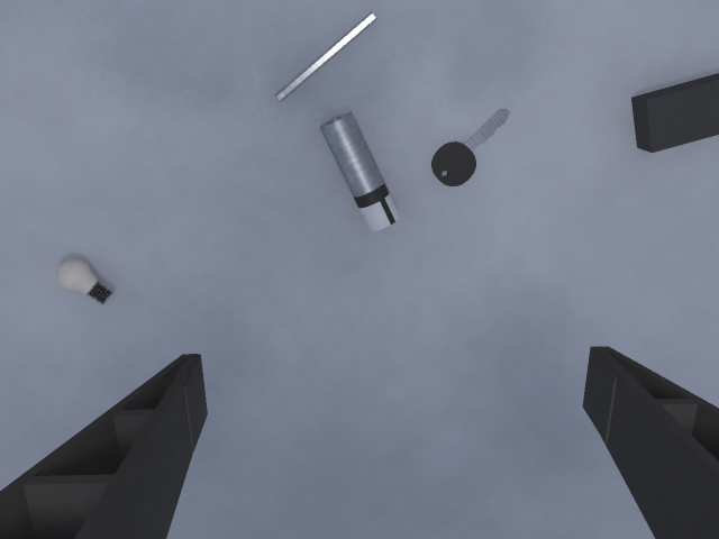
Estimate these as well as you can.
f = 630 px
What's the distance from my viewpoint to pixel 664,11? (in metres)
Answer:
Around 0.366 metres.
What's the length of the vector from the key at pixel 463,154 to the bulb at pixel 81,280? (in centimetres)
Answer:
Around 24.7 centimetres.
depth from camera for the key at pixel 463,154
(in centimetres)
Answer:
Around 38.5 centimetres.
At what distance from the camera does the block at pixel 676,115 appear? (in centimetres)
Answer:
Around 36.7 centimetres.
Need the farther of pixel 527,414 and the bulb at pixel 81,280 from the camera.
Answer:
Pixel 527,414.
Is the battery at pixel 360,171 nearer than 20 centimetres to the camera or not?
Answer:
No.
